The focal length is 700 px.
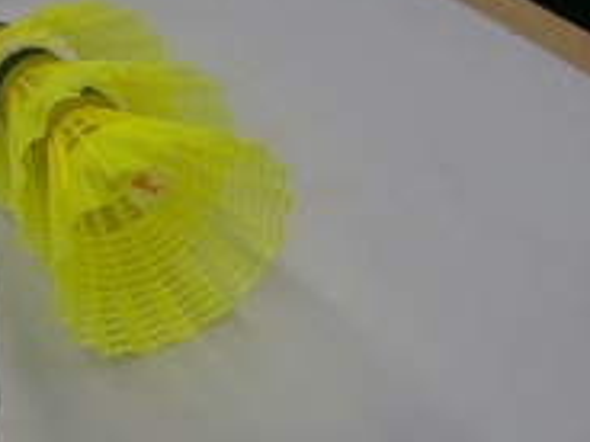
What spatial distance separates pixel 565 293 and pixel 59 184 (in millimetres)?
166

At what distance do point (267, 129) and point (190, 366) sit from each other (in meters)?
0.11

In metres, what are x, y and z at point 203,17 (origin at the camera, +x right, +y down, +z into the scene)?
(-0.041, -0.090, 0.309)

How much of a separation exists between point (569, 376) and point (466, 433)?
0.04 meters

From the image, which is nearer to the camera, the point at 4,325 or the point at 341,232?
the point at 4,325

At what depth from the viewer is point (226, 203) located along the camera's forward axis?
7.46 inches

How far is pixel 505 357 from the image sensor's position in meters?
0.21

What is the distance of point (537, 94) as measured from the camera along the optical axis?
0.33 m

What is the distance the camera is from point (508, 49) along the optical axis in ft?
1.16

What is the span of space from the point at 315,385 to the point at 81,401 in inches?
2.39

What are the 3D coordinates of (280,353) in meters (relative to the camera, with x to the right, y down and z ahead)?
(-0.004, 0.036, 0.190)

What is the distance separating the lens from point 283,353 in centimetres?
19.0

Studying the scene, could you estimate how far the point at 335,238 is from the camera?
0.23 meters

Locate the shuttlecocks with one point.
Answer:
(113, 193)

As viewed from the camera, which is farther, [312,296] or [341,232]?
[341,232]

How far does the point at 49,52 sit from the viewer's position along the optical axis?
0.655 feet

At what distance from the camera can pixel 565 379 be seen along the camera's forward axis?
0.21 meters

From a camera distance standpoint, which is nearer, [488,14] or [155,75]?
[155,75]
